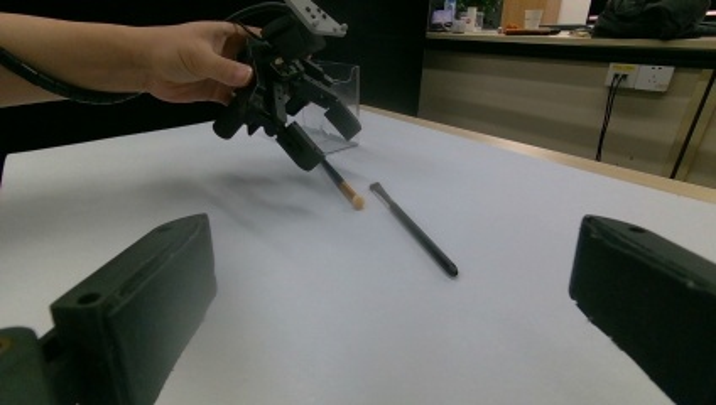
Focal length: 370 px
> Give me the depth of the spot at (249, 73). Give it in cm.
about 28.8 cm
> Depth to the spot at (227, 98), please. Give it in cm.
about 35.8 cm
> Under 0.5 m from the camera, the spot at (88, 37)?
yes
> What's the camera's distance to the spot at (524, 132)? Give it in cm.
about 149.9 cm
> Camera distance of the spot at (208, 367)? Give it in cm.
about 18.8 cm
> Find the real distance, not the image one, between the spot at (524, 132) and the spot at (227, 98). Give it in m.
about 1.416 m
